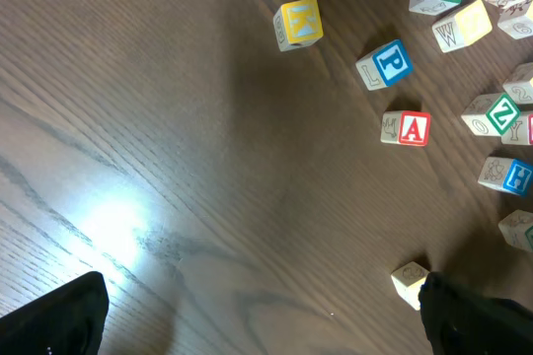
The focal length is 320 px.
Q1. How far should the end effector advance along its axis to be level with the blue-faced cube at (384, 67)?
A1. Around 21.4 cm.

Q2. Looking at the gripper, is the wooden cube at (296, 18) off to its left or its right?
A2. Right.

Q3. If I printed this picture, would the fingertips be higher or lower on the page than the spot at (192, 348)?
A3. Higher.

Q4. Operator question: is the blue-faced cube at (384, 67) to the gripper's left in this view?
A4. No.

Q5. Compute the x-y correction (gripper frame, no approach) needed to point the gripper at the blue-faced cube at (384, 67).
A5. 10.5 cm right / 3.7 cm up.

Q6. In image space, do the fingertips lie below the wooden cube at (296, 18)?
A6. Yes.

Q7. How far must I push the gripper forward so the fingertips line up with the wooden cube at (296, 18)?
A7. Around 21.1 cm.

